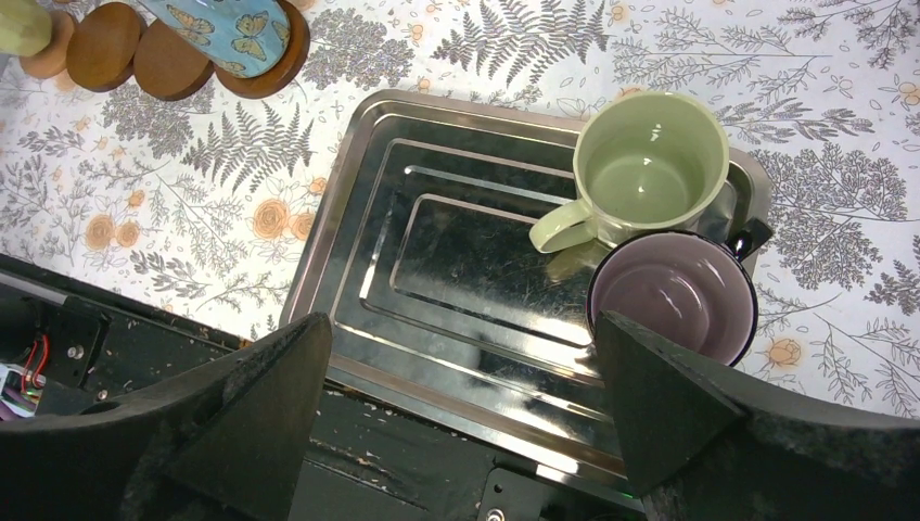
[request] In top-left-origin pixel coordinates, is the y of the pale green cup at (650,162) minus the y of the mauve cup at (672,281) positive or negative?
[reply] negative
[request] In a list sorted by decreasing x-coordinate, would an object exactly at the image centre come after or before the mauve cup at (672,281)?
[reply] after
